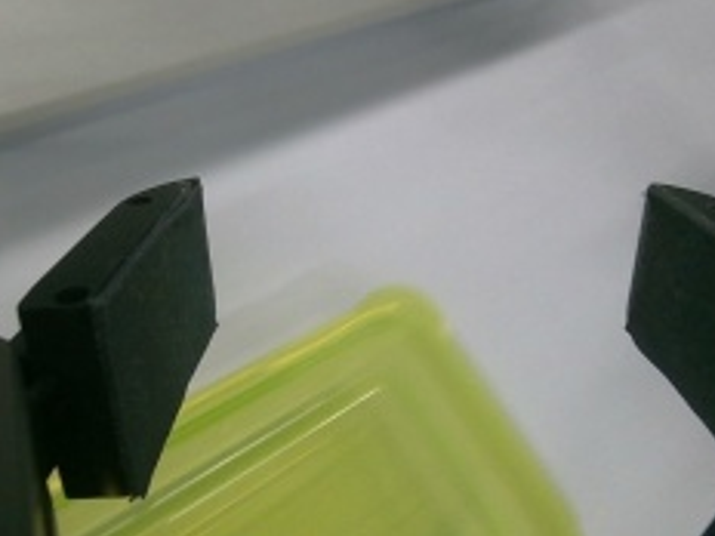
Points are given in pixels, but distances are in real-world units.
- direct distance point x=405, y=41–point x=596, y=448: 23.1 cm
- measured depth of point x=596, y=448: 28.7 cm
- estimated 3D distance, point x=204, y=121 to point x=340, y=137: 6.3 cm
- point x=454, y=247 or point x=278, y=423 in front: point x=278, y=423
